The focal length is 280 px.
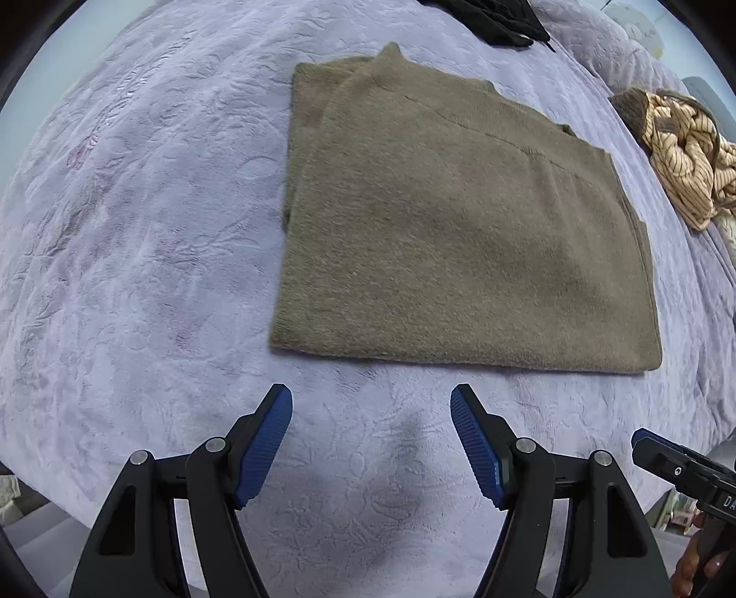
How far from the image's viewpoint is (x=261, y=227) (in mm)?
168

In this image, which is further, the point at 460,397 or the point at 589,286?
the point at 589,286

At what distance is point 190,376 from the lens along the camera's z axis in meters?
0.145

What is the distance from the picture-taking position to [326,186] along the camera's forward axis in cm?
17.1

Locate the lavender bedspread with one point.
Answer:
(138, 253)

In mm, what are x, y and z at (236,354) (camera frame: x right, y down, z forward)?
(-79, 25, 154)

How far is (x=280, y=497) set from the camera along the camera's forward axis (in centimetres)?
14.1

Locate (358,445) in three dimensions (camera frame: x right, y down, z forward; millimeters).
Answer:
(-7, 80, 158)

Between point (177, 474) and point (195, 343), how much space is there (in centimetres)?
10.5

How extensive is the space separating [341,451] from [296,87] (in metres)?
0.276

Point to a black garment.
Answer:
(492,17)

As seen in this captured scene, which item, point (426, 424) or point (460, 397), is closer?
point (460, 397)

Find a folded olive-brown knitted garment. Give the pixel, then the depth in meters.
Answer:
[460, 229], 0.187 meters

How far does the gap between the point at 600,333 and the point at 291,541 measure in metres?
0.312

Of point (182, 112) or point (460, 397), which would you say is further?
point (182, 112)

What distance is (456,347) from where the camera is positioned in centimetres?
17.2

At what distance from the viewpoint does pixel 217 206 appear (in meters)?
0.164

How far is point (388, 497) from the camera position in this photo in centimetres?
15.6

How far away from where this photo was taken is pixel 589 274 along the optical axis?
217mm

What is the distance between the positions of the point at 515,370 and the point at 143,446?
273 mm
